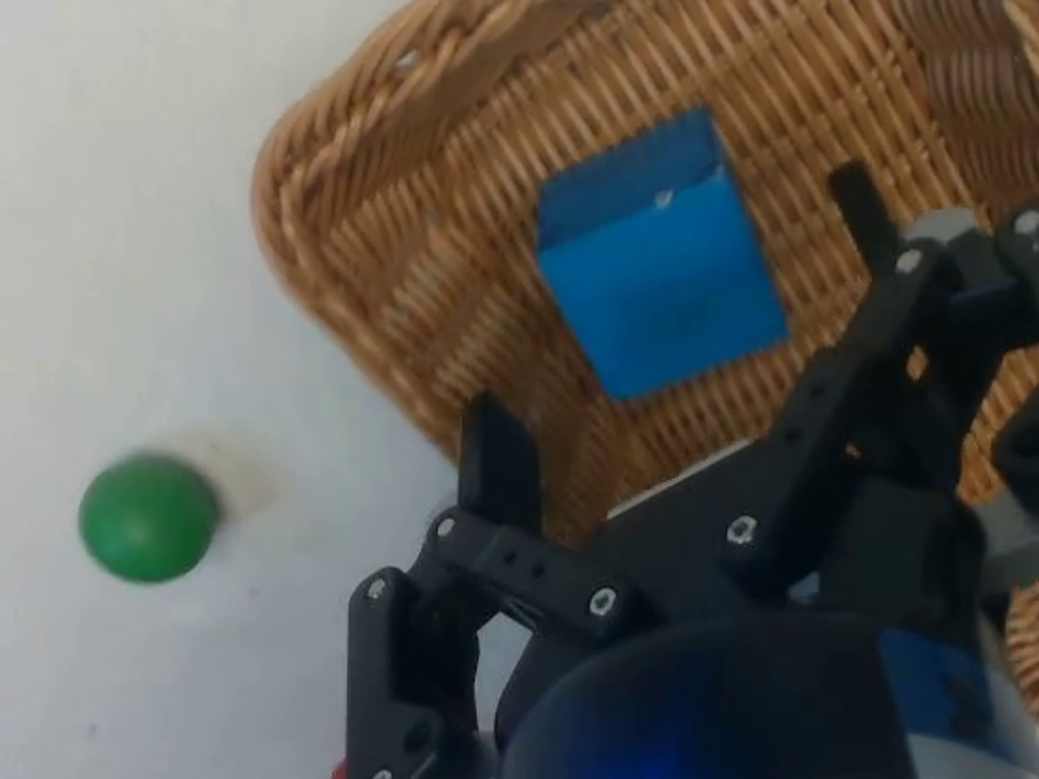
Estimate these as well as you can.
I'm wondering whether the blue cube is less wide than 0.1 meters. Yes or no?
Yes.
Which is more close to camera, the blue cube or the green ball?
The blue cube.
